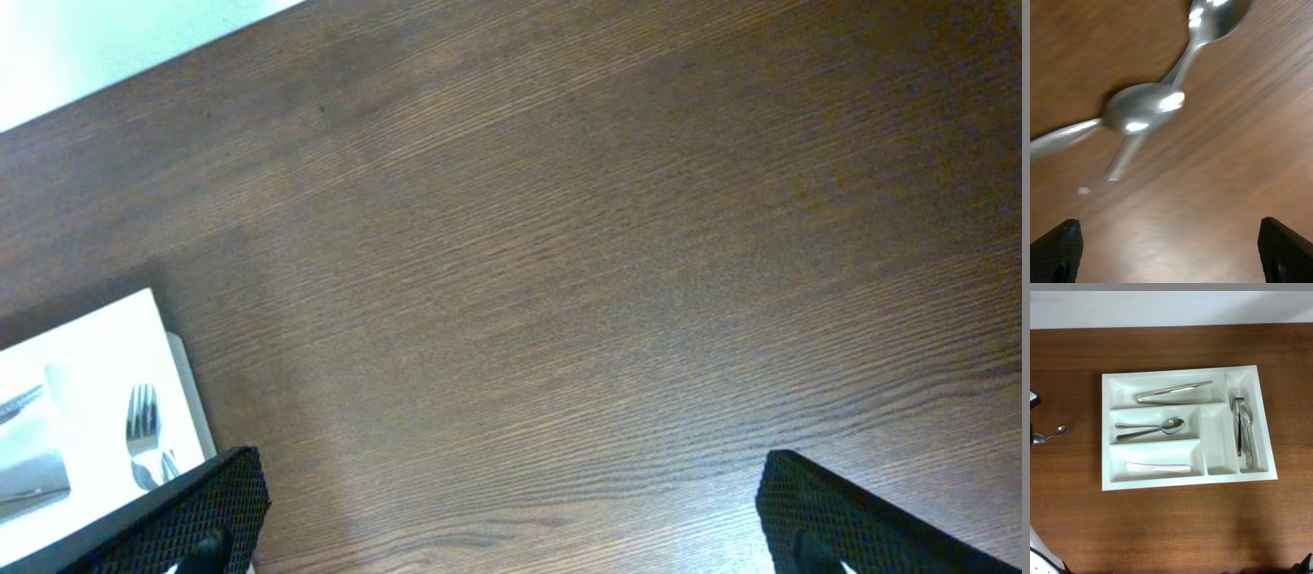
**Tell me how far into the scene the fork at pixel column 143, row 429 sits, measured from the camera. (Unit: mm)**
360mm

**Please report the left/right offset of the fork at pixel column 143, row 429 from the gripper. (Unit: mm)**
left by 256mm

